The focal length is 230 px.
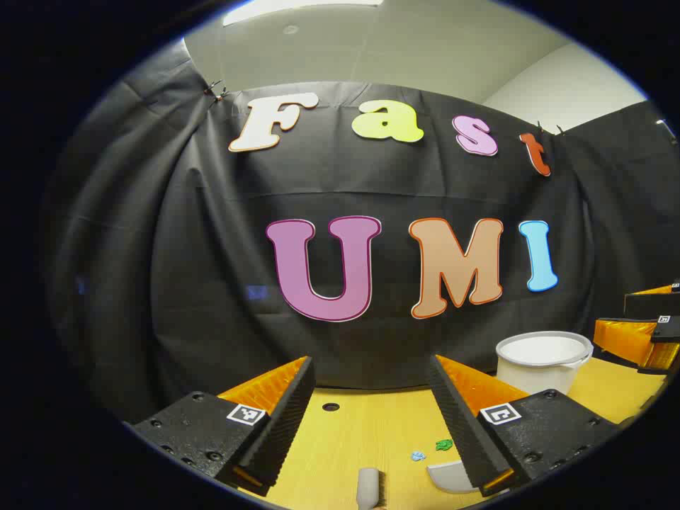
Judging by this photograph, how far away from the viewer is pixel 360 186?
0.56 m

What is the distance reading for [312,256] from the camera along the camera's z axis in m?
0.54

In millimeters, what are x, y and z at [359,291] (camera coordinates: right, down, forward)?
(44, 96, 514)

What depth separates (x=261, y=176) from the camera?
601 millimetres

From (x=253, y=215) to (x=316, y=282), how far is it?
0.27 m

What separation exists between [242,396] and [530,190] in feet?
2.95

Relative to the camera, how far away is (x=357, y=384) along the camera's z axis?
0.57 metres

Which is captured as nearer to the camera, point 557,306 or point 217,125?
point 557,306

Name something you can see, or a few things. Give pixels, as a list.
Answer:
- desk (345, 438)
- blue scrap (418, 456)

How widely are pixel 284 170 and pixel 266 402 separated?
638mm

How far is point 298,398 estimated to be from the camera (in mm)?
99

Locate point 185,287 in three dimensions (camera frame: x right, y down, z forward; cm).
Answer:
(-42.8, 9.5, 51.3)

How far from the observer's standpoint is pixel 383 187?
1.815 feet

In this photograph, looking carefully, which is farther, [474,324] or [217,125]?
[217,125]

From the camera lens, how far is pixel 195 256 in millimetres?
542

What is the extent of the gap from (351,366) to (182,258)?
57.5cm

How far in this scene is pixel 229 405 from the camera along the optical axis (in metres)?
0.07
